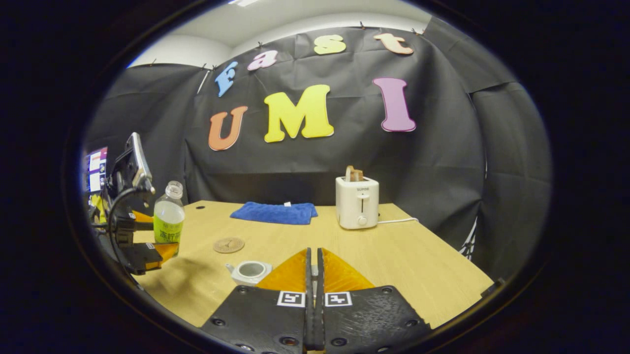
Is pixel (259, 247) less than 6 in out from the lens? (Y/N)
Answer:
N.
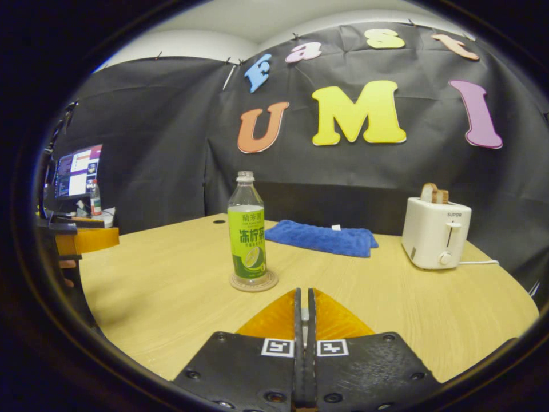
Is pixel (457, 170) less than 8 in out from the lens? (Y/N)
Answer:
N.
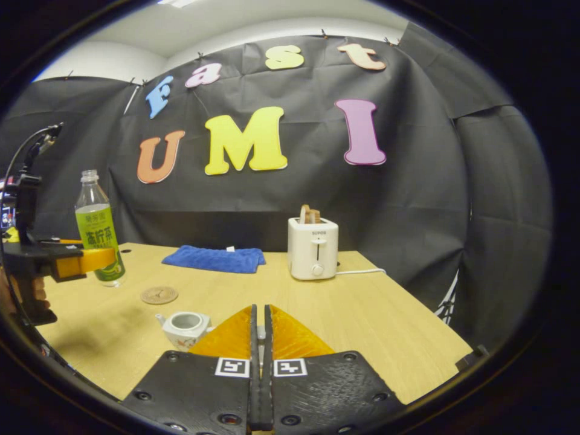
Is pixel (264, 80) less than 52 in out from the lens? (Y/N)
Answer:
Y.
